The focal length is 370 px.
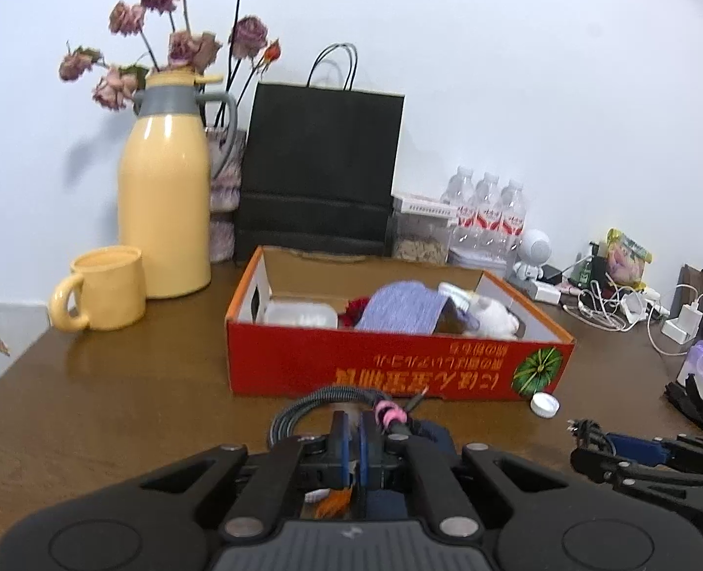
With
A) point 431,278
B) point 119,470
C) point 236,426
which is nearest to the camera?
point 119,470

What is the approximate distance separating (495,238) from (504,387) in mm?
476

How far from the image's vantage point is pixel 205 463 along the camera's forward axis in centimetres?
8.0

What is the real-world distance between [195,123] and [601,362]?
26.31 inches

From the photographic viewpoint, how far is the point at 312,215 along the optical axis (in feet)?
2.001

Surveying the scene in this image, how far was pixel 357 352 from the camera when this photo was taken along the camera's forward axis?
0.925 ft

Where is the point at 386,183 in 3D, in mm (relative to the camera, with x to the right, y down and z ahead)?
(59, -173, 597)

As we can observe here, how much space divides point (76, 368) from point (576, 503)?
0.395 metres

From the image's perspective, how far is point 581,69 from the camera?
647 mm

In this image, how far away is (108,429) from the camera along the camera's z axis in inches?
8.64

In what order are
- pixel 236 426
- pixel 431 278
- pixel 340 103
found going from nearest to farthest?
pixel 236 426, pixel 431 278, pixel 340 103

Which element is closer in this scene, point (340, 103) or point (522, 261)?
point (340, 103)

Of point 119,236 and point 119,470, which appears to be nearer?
point 119,470

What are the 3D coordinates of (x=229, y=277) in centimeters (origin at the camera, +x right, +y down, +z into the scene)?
(-19.5, -1.6, 56.1)

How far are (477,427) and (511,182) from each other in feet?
1.964

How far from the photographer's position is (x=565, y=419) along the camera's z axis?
30.5 cm

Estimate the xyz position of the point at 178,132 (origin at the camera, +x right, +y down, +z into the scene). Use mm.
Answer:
(-222, -207, 409)

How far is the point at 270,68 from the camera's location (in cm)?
61.0

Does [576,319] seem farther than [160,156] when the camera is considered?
Yes

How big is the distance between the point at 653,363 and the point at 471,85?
643 mm

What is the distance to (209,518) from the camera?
0.201 feet

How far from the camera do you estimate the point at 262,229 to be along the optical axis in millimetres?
609
